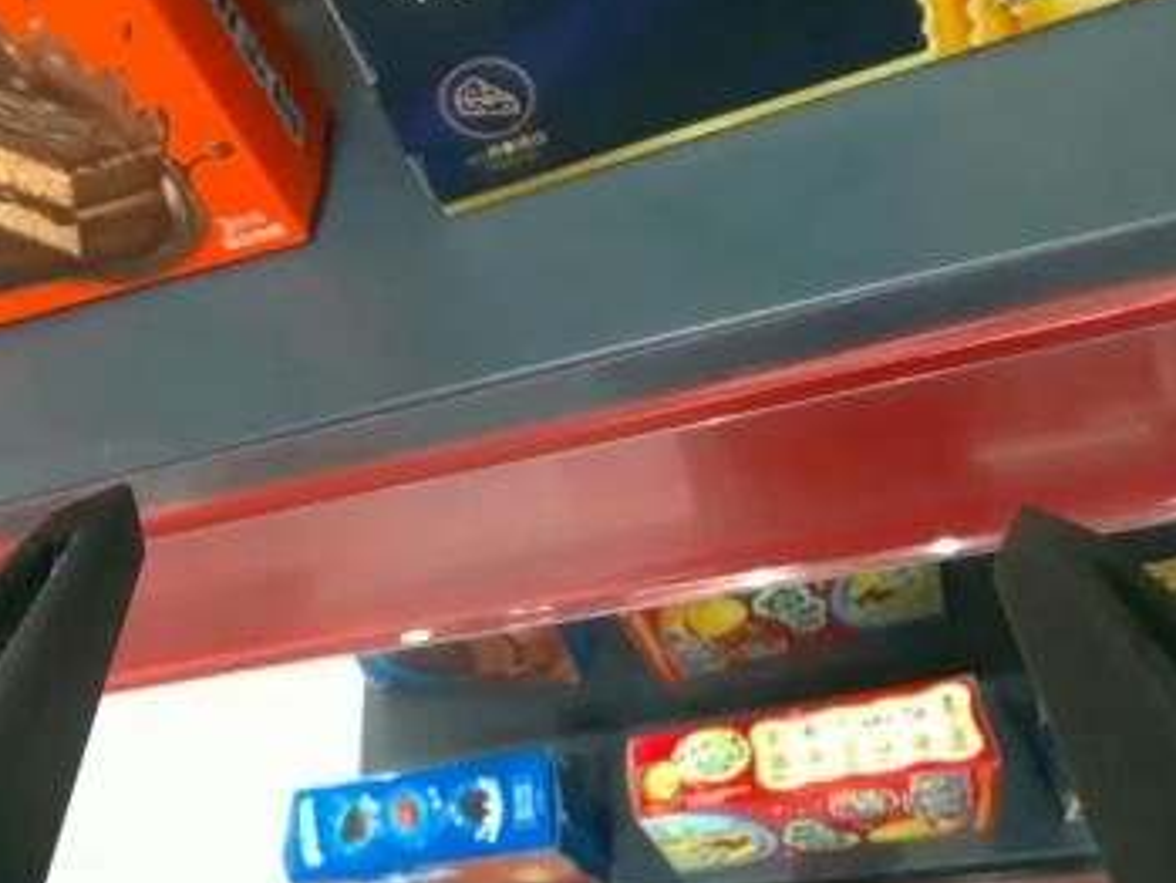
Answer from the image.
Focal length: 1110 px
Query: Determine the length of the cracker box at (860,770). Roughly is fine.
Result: 0.15 m
